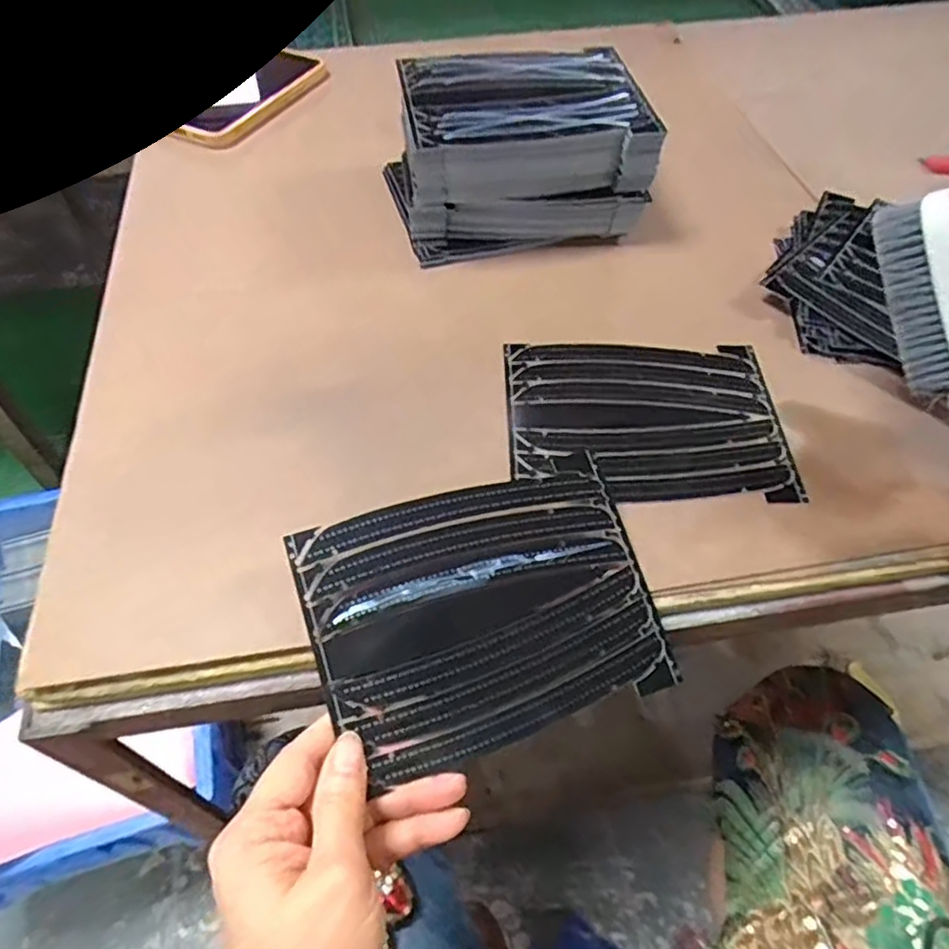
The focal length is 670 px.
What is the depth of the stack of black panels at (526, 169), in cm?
48.8
